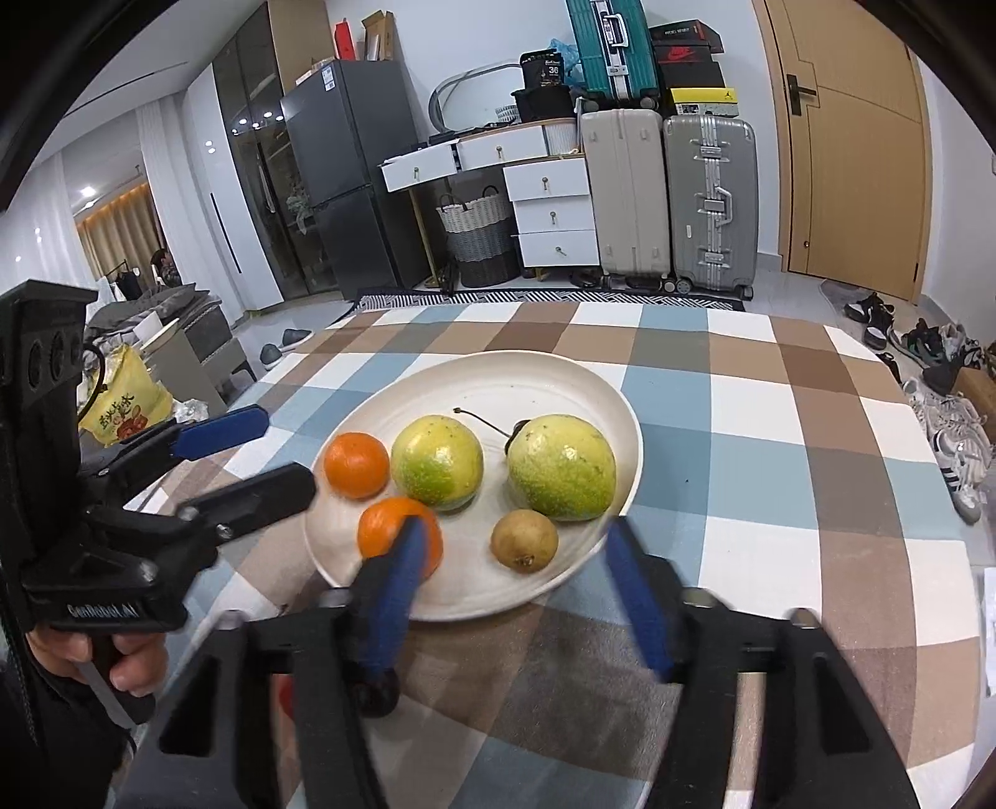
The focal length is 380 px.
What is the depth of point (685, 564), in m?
0.159
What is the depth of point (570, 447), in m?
0.162
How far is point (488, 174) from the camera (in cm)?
175.1
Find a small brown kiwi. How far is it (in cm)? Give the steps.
Location: (525, 539)
Edges: (496, 524), (553, 558)
Apparent span = √((553 − 496)² + (558 − 524)²) = 66 px
Physical span ≈ 2.9 cm
Distance = focal length × physical span / apparent span = 380 × 2.9 / 66 = 16.7 cm
